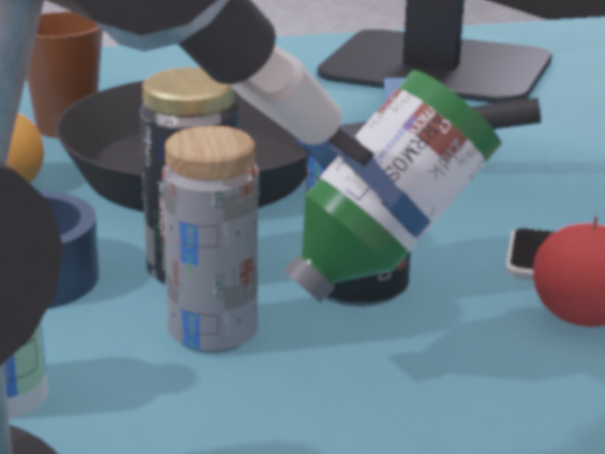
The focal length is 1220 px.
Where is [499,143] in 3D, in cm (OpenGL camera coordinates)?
(11.6, 5.0, -73.5)

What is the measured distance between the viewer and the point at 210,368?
2.551 feet

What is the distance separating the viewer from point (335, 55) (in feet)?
4.316

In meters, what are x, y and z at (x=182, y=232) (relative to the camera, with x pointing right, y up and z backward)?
(-0.074, -0.003, -0.754)

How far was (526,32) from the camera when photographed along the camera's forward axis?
1.430 m

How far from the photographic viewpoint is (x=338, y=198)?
716 millimetres

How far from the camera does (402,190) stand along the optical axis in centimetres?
68.7

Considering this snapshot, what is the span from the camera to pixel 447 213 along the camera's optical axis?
0.990 metres

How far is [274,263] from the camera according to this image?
2.975 ft

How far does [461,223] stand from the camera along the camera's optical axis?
975 mm

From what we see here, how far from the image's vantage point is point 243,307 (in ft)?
2.566
